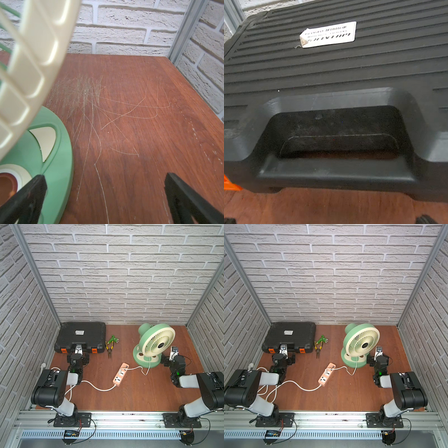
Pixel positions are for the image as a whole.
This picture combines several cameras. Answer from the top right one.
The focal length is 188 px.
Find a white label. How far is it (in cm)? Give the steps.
Position in the image: (329, 34)
Edges: (300, 39), (355, 31)
Apparent size = √((355 − 300)² + (39 − 31)²) = 56 px
Physical size ≈ 6.4 cm
Depth = focal length × physical size / apparent size = 188 × 6.4 / 56 = 21.5 cm
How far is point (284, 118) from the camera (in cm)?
16.3
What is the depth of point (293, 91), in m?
0.17
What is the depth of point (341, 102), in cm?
14.8
